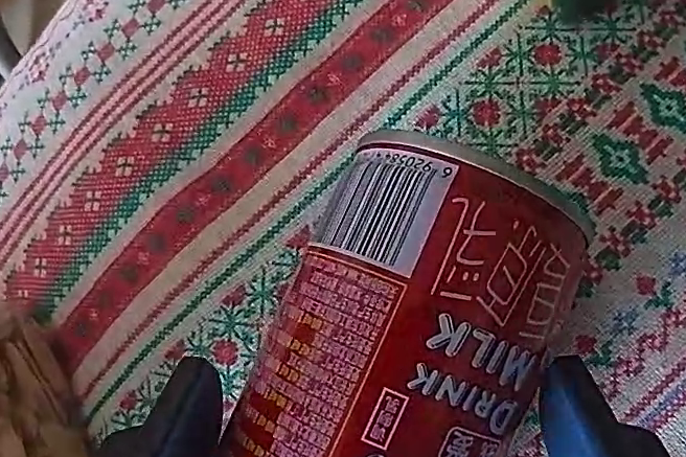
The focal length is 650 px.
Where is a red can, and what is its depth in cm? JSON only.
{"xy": [389, 389], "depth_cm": 9.9}
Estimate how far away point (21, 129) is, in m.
0.198
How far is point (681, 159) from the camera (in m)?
0.141
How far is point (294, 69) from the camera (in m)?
0.175
